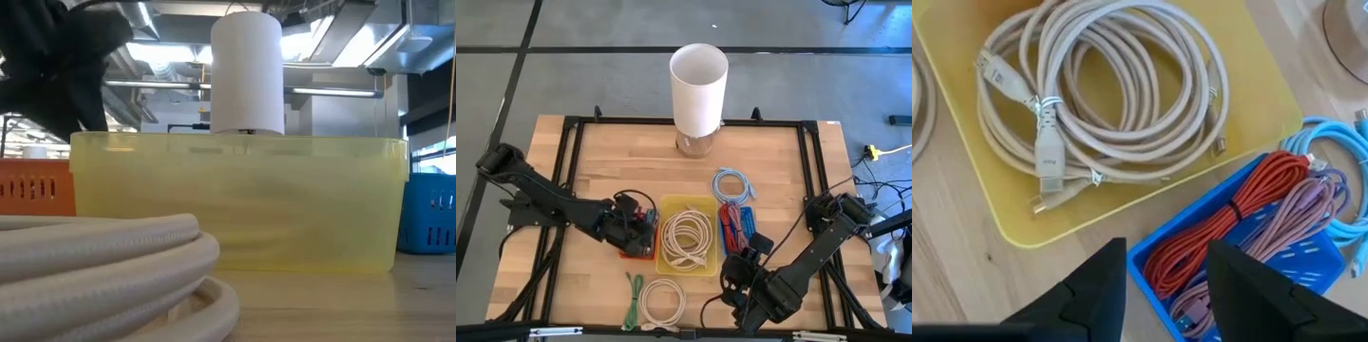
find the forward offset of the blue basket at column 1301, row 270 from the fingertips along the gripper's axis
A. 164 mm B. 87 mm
A
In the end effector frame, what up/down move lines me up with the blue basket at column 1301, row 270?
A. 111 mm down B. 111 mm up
A
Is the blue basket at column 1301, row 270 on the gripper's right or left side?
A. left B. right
B
